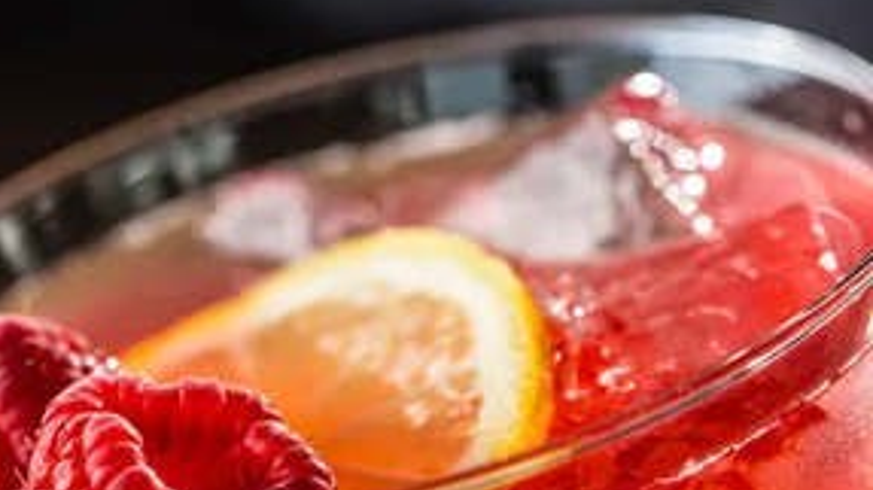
### Now find how far the point at (542, 400) is from the ice cube at (682, 305). Round it.
0.02 metres

### How far is the lemon slice at (381, 424) to the point at (871, 211)? Round it.
0.04 metres

### depth check: the ice cube at (682, 305) vs the point at (396, 175), which is farther
the point at (396, 175)

### If you stretched a string from the point at (354, 451) straight to the point at (396, 175), how long would it be? Round it.
0.06 metres

